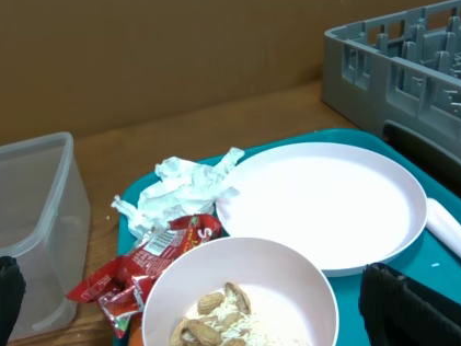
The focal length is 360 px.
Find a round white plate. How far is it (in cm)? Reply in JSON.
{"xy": [329, 199], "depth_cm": 34.9}
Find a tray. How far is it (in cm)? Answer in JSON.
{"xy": [428, 263], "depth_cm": 26.9}
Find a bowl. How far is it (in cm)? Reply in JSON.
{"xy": [283, 281], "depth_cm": 25.5}
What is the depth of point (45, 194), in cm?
40.4
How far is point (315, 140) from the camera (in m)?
0.432
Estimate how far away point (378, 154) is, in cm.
36.4
